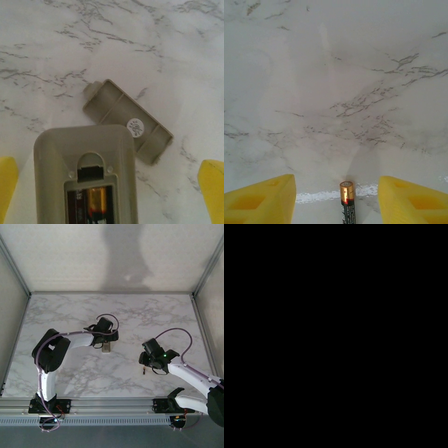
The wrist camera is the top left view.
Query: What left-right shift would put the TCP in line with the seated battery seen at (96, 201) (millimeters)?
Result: 5 mm left, roughly.
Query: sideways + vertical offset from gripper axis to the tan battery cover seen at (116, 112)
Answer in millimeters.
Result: Approximately 5 mm right and 19 mm up.
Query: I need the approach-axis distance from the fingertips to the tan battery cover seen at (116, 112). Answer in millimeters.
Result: I'd say 25 mm.
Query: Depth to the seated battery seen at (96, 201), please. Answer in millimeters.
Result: Its depth is about 83 mm.
